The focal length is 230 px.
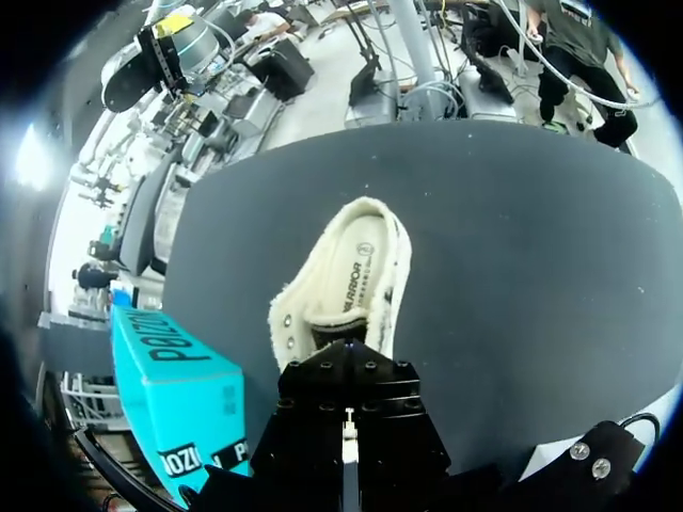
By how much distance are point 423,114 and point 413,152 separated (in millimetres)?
927

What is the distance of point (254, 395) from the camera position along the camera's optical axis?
0.860 ft

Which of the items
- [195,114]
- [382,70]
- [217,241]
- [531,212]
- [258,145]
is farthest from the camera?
[195,114]

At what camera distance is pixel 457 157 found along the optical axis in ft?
0.707

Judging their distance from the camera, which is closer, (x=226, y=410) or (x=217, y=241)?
(x=226, y=410)

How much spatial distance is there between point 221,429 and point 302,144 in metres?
0.457

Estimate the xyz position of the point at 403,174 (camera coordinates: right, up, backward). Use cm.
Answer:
(6.4, 10.1, -24.0)

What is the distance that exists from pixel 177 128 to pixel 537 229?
416.1cm

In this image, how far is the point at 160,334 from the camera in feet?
0.926

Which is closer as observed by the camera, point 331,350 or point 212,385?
point 331,350

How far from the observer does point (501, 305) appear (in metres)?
0.172

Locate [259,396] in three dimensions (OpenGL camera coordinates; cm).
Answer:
(-12.4, -18.7, -25.9)

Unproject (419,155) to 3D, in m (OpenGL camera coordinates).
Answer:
(0.084, 0.127, -0.236)

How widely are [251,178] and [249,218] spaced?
0.086 meters

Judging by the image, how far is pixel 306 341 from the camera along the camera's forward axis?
144 mm

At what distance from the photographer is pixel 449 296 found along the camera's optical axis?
0.195 metres

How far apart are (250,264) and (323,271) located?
0.174 metres

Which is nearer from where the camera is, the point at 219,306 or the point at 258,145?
the point at 219,306

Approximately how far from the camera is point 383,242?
20.0 cm

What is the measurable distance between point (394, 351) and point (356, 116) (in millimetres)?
986

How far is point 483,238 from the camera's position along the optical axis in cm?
19.0

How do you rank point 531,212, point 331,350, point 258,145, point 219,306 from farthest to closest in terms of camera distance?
point 258,145, point 219,306, point 531,212, point 331,350

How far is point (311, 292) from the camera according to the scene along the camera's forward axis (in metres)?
0.160
